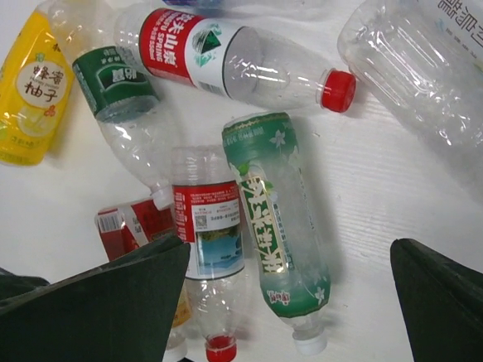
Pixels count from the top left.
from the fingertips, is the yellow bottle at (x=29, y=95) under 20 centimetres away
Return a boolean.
False

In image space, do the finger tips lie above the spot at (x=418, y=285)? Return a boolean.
True

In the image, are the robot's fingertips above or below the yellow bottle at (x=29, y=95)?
Below

